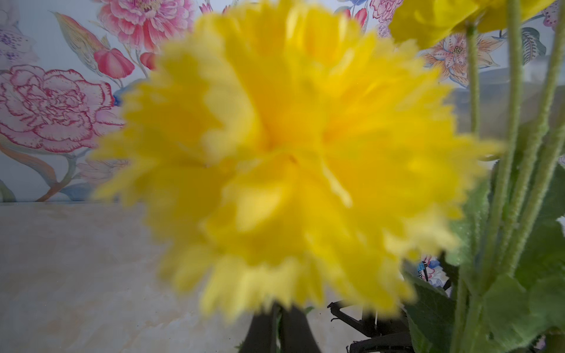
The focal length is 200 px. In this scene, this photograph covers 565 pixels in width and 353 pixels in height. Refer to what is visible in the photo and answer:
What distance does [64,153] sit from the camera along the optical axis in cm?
32.0

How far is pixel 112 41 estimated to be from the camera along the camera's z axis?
273 mm

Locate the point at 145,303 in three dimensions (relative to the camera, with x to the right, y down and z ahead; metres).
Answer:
(-0.207, 0.191, 0.306)

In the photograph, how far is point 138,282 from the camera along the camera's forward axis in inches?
12.58

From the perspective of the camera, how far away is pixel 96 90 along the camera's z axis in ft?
0.97

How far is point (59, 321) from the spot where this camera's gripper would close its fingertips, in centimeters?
33.4

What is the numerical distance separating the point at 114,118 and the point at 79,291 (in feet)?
0.81

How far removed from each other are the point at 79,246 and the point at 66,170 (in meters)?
0.12

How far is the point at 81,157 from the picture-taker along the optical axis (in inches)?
13.24

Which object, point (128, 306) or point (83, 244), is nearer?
point (128, 306)

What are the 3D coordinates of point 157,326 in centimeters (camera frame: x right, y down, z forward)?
(-18.2, 21.5, 29.3)

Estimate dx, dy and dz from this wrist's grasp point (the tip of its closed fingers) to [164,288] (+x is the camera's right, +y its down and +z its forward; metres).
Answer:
(-0.195, 0.134, 0.239)

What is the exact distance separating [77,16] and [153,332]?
1.330 feet

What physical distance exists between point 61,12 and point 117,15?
5.5 centimetres

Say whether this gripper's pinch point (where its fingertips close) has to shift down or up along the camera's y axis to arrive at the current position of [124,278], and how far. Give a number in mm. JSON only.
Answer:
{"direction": "down", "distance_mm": 108}

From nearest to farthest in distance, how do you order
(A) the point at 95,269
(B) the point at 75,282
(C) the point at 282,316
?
(C) the point at 282,316, (B) the point at 75,282, (A) the point at 95,269

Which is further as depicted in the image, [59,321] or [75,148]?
[75,148]

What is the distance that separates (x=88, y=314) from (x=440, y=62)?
1.01 meters

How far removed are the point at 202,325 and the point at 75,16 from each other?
44.2 cm

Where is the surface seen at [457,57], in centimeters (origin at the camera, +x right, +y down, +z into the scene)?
(55.9, -33.6, 62.0)

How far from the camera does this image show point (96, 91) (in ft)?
0.97

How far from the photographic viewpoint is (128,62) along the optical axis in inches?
11.68

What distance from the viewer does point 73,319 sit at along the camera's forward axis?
0.826 feet

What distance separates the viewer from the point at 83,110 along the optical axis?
0.30m

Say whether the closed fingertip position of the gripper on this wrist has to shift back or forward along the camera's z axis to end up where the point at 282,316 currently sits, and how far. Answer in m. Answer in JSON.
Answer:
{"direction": "back", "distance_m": 0.026}

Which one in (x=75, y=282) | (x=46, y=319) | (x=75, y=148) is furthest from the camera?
(x=75, y=148)

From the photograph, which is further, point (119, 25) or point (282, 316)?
point (119, 25)
